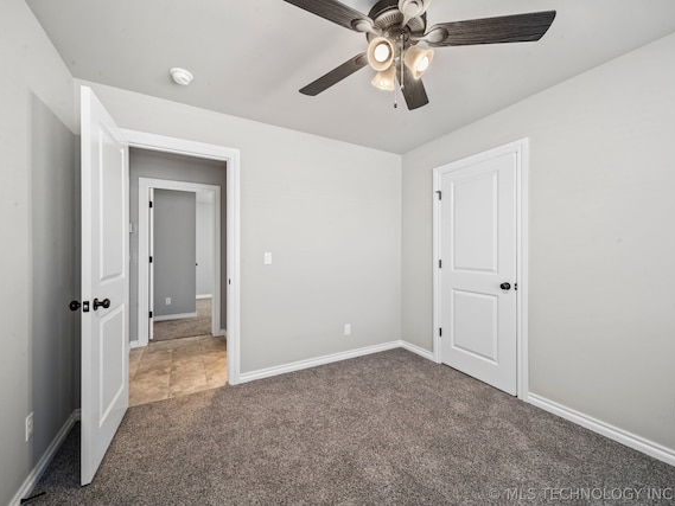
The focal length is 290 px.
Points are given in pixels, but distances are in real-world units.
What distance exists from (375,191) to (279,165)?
3.97 ft

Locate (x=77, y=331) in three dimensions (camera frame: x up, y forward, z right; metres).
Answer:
(-0.56, 2.06, -1.84)

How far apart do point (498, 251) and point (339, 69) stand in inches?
78.5

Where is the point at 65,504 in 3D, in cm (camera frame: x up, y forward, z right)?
(-120, 139, -129)

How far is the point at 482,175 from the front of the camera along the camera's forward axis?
2658 millimetres

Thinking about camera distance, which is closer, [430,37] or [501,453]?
[430,37]

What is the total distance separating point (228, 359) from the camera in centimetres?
262

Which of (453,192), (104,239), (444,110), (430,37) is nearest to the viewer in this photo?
(430,37)

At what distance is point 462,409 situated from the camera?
2.22 metres

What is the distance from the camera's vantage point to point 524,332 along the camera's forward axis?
7.67 ft

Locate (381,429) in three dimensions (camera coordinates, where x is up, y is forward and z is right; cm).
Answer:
(-120, 197, 30)

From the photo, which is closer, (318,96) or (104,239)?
(104,239)

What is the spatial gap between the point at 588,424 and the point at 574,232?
1317 millimetres

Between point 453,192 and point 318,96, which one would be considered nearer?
point 318,96

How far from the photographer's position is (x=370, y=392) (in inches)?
97.5

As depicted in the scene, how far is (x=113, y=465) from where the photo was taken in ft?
5.38

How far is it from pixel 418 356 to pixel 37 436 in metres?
3.09

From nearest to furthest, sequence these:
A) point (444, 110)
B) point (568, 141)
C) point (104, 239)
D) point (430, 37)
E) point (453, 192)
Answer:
point (430, 37) < point (104, 239) < point (568, 141) < point (444, 110) < point (453, 192)

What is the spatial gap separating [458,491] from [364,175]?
2.89 meters

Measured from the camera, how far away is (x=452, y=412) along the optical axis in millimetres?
2169

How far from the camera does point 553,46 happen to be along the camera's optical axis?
1731 millimetres

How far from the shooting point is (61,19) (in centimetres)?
155

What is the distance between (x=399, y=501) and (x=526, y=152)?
253 centimetres
